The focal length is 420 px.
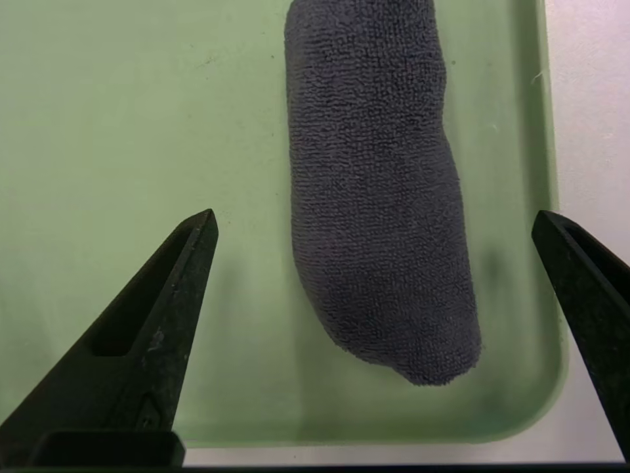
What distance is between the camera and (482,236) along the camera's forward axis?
0.518ft

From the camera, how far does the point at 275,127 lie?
0.17m

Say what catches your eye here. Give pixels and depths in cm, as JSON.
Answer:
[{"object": "tray", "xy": [88, 131], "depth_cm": 19.0}]

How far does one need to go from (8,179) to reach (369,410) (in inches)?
7.71

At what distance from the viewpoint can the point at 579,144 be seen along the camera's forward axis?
0.483ft

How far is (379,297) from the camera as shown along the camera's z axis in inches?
5.05

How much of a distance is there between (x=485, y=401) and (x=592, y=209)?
3.38 inches

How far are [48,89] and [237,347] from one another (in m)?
0.14

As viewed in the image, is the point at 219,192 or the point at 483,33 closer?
the point at 483,33

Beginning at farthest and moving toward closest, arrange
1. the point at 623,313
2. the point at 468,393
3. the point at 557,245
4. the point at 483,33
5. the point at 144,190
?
the point at 144,190 > the point at 468,393 > the point at 483,33 > the point at 557,245 > the point at 623,313

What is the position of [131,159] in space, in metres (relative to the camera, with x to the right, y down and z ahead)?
(-0.079, -0.033, 0.188)

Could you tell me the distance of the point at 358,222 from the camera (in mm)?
124

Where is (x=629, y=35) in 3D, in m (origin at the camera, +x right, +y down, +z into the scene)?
(0.109, -0.070, 0.138)

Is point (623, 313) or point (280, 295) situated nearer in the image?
point (623, 313)

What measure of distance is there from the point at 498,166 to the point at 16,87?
21.0 cm

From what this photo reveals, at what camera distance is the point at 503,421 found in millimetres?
167

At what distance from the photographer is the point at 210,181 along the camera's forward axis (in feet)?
0.59

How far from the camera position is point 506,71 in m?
0.15
